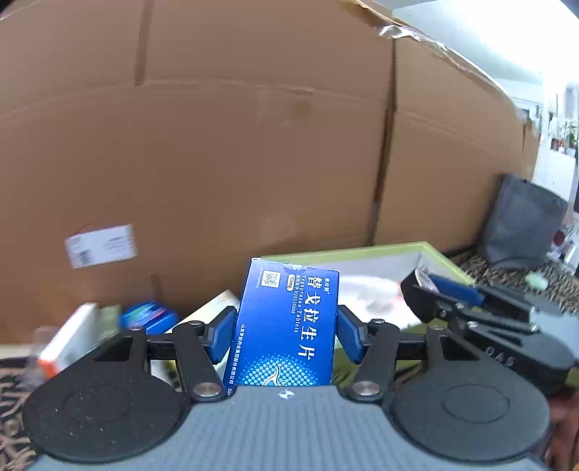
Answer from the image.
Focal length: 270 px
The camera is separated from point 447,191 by 44.9 centimetres.
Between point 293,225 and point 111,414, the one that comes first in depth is point 111,414.
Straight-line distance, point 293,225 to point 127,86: 24.9 centimetres.
